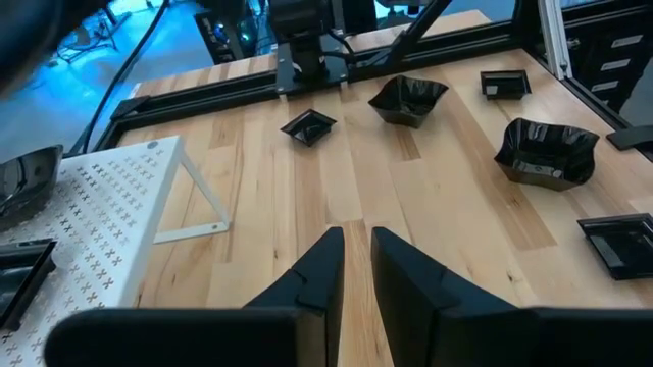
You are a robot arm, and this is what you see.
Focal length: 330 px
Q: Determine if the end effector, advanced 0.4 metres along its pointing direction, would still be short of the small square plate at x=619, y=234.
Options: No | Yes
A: No
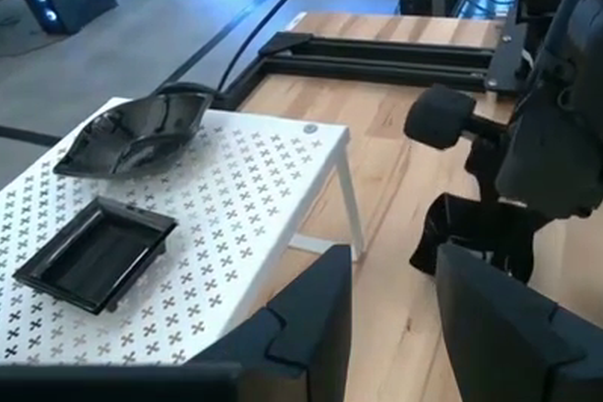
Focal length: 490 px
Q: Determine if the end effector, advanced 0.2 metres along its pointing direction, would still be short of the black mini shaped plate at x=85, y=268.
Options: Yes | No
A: No
